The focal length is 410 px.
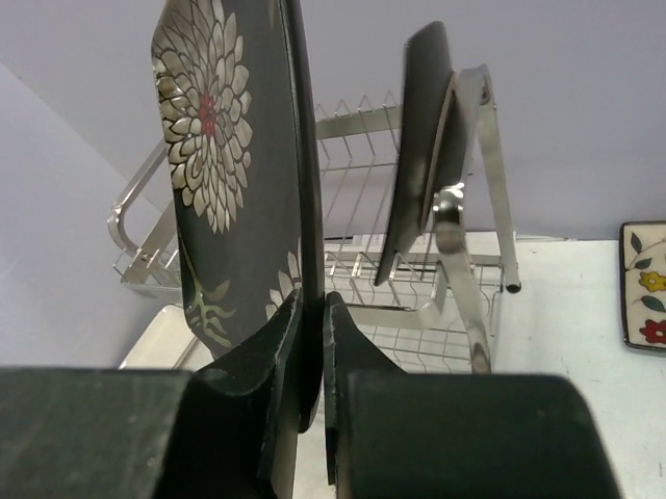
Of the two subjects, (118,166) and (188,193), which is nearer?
(188,193)

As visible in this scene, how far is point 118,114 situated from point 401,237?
68.0 cm

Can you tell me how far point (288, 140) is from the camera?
147 mm

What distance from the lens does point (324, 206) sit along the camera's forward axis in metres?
0.789

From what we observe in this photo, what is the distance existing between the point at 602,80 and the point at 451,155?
0.317 m

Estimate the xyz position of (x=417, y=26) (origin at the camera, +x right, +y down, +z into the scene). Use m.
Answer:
(0.098, -0.267, 0.471)

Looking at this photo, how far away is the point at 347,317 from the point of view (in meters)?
0.114

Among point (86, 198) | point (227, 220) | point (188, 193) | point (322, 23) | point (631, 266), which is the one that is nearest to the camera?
point (227, 220)

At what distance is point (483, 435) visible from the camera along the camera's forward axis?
31 millimetres

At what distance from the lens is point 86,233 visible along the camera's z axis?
83.4cm

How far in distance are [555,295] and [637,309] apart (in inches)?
4.13

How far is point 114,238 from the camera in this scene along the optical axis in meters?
0.457

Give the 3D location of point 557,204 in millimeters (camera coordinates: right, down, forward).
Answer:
(357, -82, 645)

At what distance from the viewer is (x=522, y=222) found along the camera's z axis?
0.700 meters

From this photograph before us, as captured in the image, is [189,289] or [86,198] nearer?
[189,289]

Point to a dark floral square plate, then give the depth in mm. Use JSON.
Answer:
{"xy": [235, 156], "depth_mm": 194}

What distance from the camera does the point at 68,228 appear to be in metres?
0.801

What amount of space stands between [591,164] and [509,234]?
0.536 feet
